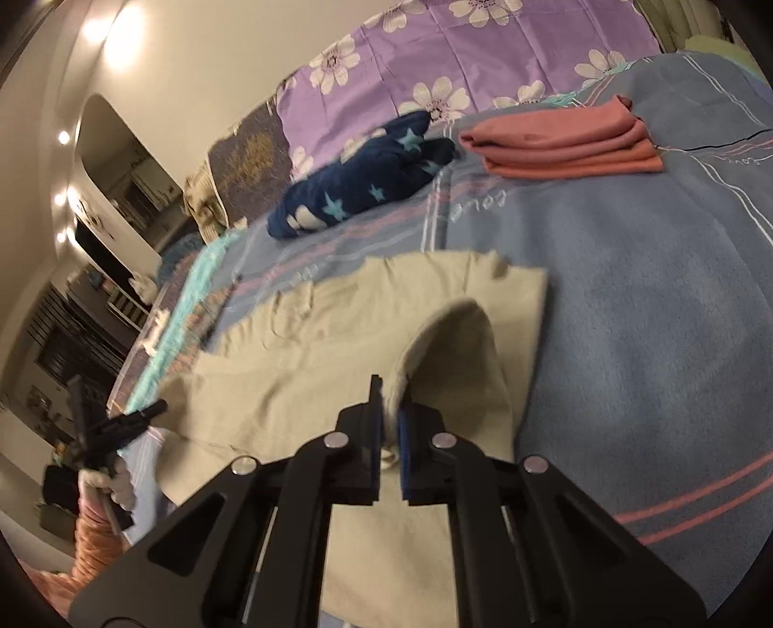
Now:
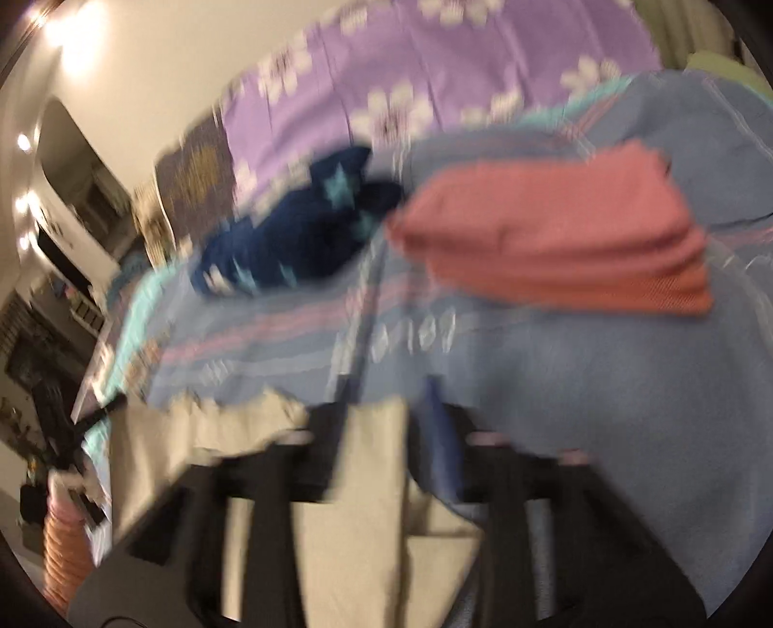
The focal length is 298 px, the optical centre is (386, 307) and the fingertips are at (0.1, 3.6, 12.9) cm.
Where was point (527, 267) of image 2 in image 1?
[544, 152]
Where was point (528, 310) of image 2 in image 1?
[549, 182]
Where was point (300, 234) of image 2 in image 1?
[387, 162]
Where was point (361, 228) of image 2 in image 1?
[429, 169]
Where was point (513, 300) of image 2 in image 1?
[539, 177]
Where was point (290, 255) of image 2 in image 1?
[379, 179]
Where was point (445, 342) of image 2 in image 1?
[500, 203]
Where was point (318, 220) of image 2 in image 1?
[397, 156]
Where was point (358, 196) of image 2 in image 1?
[422, 147]
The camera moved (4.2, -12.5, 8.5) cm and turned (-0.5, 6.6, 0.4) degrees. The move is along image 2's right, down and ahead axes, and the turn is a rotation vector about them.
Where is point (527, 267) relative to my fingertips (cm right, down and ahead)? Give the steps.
Same point in image 1: (544, 152)
Lens distortion: too large to triangulate
Estimated depth ≈ 15.0 cm
Right of the camera ≈ 7.7 cm
Down from the camera ≈ -2.2 cm
From the fingertips = (right, down, depth) - fingertips = (7.7, -2.2, 15.0) - (0.1, 3.6, 12.9) = (7.6, -5.8, 2.1) cm
Is that point where the fingertips would close? no
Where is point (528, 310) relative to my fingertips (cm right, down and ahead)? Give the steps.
Same point in image 1: (549, 182)
Lens distortion: too large to triangulate
Estimated depth ≈ 16.6 cm
Right of the camera ≈ 8.6 cm
Down from the camera ≈ 0.2 cm
From the fingertips = (right, down, depth) - fingertips = (8.6, 0.2, 16.6) - (0.1, 3.6, 12.9) = (8.5, -3.4, 3.7) cm
Is that point where the fingertips would close? no
